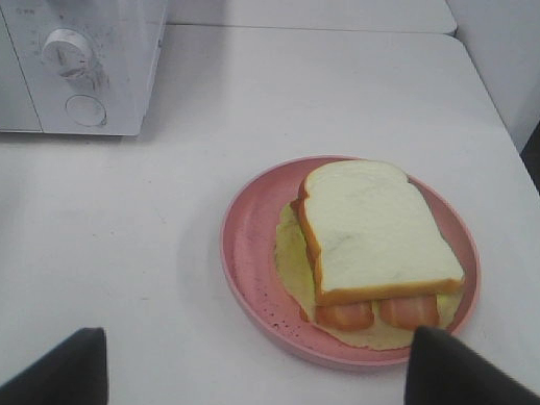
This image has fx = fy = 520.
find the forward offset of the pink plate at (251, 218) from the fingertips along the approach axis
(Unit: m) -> 0.328 m along the approach axis.
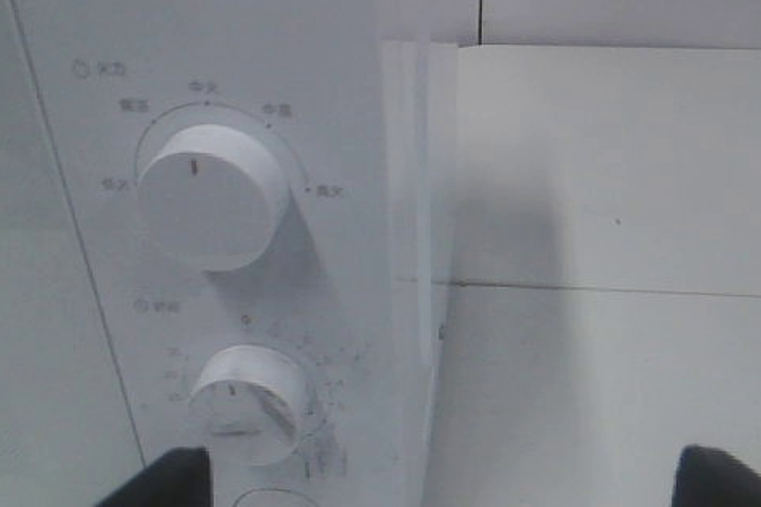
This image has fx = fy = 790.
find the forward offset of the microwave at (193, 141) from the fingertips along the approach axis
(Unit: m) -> 0.107 m along the approach axis.
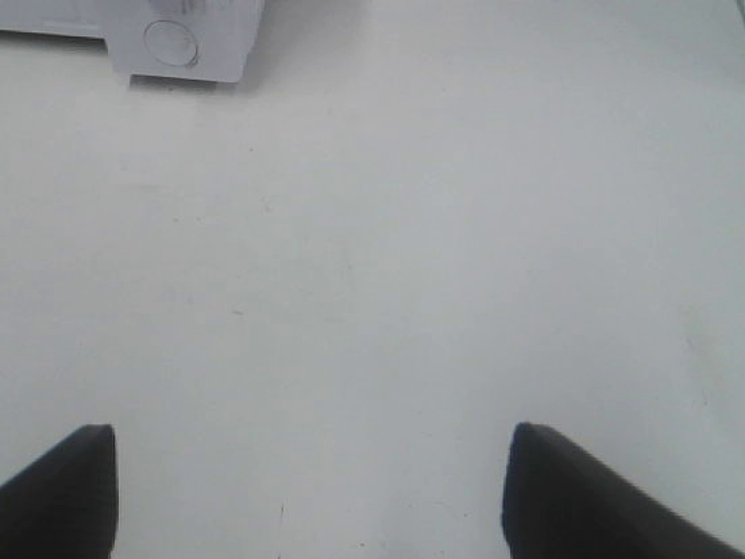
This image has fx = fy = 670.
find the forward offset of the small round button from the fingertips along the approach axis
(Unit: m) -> 0.387 m along the approach axis.
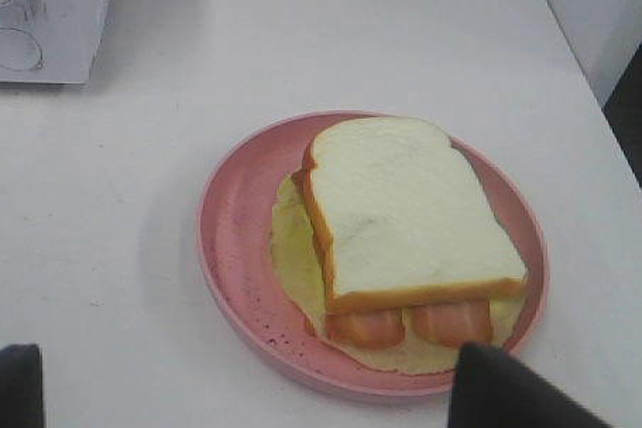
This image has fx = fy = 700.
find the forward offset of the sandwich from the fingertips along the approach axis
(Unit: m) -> 0.243 m along the approach axis.
